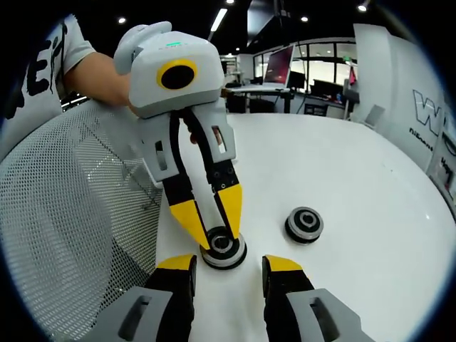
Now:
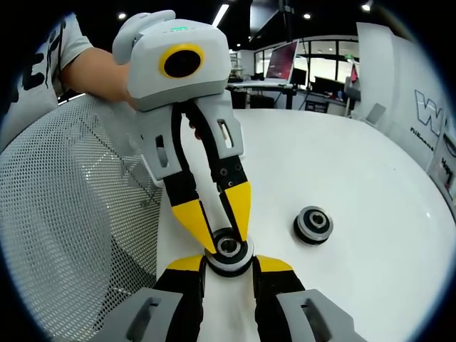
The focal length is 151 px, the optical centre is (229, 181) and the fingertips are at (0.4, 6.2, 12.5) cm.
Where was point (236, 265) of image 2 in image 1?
[229, 261]
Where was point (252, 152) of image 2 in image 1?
[248, 155]
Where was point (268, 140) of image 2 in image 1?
[263, 143]
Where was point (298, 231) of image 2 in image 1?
[288, 230]
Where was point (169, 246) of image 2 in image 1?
[168, 244]
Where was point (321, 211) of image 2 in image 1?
[312, 211]
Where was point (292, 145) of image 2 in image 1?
[287, 149]
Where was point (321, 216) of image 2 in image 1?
[311, 216]
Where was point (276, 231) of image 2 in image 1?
[268, 230]
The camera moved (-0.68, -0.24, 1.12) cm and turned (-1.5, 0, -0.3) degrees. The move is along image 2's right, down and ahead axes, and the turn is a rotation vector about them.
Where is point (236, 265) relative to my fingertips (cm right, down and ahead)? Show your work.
Same point in image 1: (229, 261)
Lens distortion: too large to triangulate
Depth by eye ~ 10.5 cm
Right of the camera ~ 0.6 cm
Down from the camera ~ 6.6 cm
From the fingertips = (right, down, depth) - fingertips = (0.6, 6.6, 10.5) - (0.4, 6.2, 12.5) = (0.2, 0.4, -2.0) cm
If I closed now, would that point be between the fingertips? yes
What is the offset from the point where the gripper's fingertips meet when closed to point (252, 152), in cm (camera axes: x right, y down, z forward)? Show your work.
Same point in image 1: (248, 155)
Lens distortion: small
With the camera's turn undone = (248, 155) rotated by (1.5, 0, 0.3) degrees = (248, 151)
Parallax in x = 248 - 252 = -4 px, too small to triangulate
Depth by eye ~ 27.3 cm
Right of the camera = (x - centre x) * depth / focal length = (252 - 229) * 27.3 / 151 = 4.2 cm
Down from the camera = (y - centre y) * depth / focal length = (152 - 181) * 27.3 / 151 = -5.2 cm
From the fingertips = (right, down, depth) - fingertips = (4.2, -5.2, 27.3) - (0.4, 6.2, 12.5) = (3.8, -11.4, 14.8) cm
If I closed now, would that point be between the fingertips? no
